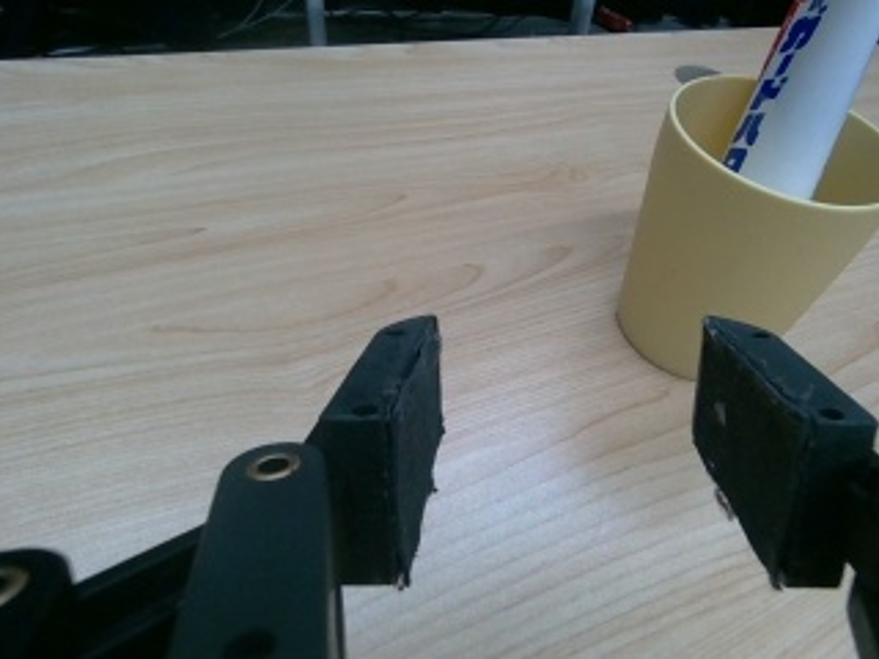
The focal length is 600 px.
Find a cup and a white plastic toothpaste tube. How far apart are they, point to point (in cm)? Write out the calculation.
Cup: at (743, 251), depth: about 20.0 cm
White plastic toothpaste tube: at (830, 31), depth: about 19.6 cm
Difference in the image plane: about 7.8 cm
Depth difference = 20.0 - 19.6 = 0.4 cm
Straight-line distance = sqrt(difference in the image plane^2 + depth difference^2) = sqrt(7.8^2 + 0.4^2) = 7.8 cm
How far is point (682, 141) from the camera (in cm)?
19.7
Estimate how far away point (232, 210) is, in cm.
28.8
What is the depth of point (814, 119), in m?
0.204
